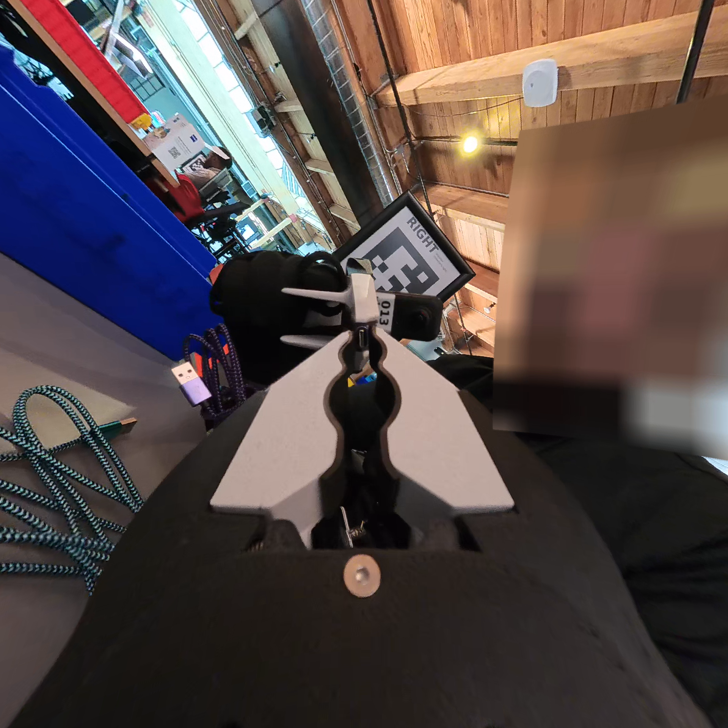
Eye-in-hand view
In this image, is the point at column 107, row 106 over 9ft away from the camera?
No
Let me know the depth of the point at column 163, row 89. Measure in feet. Digits only.
16.4
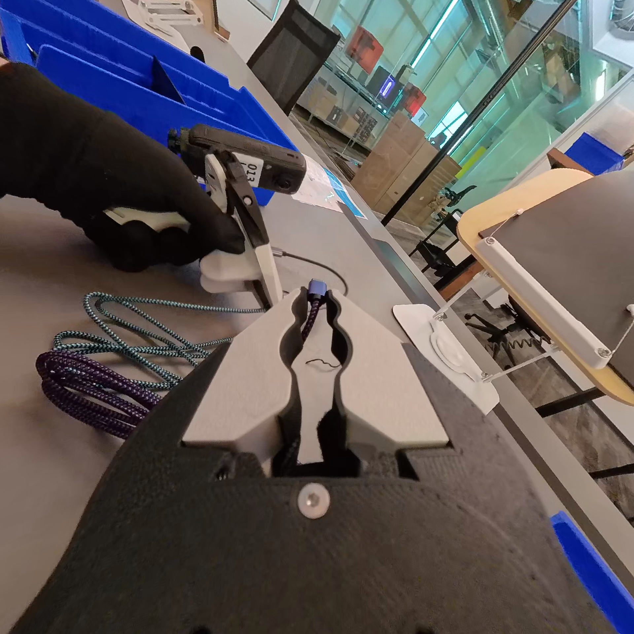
In this image, is the point at column 234, row 270 over 1ft away from the camera?
No
Let me know the depth of the point at column 193, row 423. Measure in feet. Digits only.
0.2
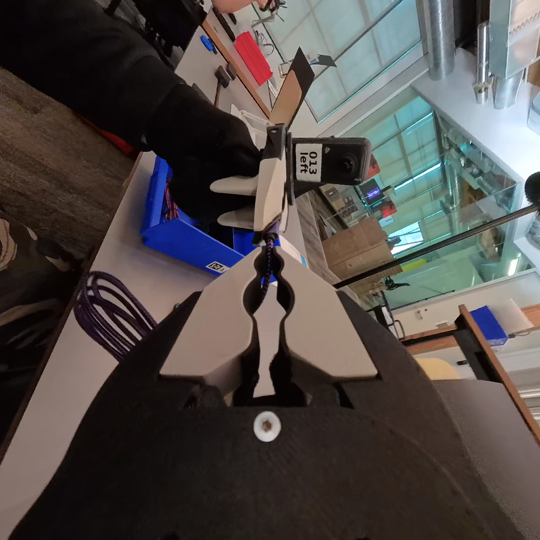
In this image, is the point at column 430, row 73 over 8ft away from the camera?
Yes
Let me know the depth of the point at column 472, row 314. Measure in feet. Digits only.
4.8
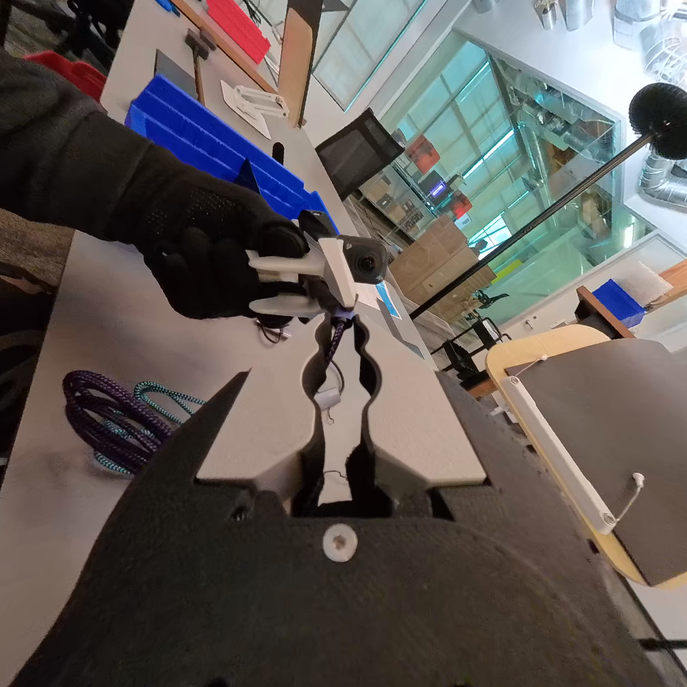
In this image, is the point at column 5, row 26 over 2ft away from the camera?
Yes
Let me know the depth of the point at column 661, row 148. Measure in feet. Digits only.
4.8
